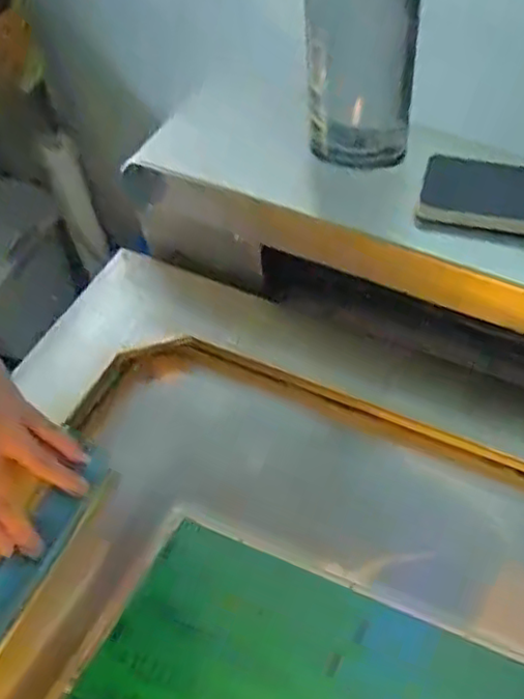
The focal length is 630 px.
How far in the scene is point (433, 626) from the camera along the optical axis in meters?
0.431

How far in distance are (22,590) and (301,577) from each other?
0.213 m

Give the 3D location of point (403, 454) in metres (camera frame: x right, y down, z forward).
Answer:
(0.149, 0.112, 0.644)

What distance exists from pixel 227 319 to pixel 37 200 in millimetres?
1045

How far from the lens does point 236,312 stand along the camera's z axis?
663mm

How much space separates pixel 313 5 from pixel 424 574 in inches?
20.21

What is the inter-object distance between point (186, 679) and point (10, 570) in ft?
0.523

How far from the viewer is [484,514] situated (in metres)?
0.613

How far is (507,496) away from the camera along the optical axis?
0.596 meters

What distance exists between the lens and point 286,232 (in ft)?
2.001

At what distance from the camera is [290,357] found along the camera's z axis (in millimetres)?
646

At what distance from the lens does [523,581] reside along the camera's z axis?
0.590 meters

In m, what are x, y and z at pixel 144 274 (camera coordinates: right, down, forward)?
(-0.108, -0.058, 0.688)

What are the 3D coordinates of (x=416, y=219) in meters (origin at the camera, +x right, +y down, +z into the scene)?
(0.134, -0.099, 0.569)

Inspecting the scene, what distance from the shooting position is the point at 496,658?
0.409 m

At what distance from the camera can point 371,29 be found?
56.5 cm
